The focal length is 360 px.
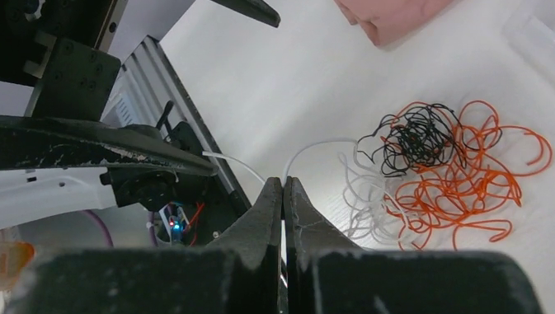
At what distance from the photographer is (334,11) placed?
450 millimetres

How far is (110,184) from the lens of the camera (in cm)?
37.3

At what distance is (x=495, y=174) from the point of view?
0.32 metres

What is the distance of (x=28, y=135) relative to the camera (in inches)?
5.71

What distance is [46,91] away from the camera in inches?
6.70

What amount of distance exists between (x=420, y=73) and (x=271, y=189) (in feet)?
1.04

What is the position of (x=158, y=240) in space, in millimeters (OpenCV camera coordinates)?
(-171, 120, 523)

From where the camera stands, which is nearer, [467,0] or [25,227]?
[467,0]

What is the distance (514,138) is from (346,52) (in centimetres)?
20.5

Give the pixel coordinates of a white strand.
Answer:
[313, 146]

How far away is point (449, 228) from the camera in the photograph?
1.106 ft

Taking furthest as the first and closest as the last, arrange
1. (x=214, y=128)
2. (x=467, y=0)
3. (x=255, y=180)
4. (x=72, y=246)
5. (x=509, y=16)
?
(x=72, y=246)
(x=214, y=128)
(x=255, y=180)
(x=467, y=0)
(x=509, y=16)

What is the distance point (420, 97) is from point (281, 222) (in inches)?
12.85

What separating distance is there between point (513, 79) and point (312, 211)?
32.8cm

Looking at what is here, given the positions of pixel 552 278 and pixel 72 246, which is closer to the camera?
pixel 552 278

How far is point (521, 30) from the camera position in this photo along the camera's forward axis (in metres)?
0.30

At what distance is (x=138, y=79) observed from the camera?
631 millimetres

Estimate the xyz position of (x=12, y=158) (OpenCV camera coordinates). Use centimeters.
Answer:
(-10.6, 0.1, 14.4)
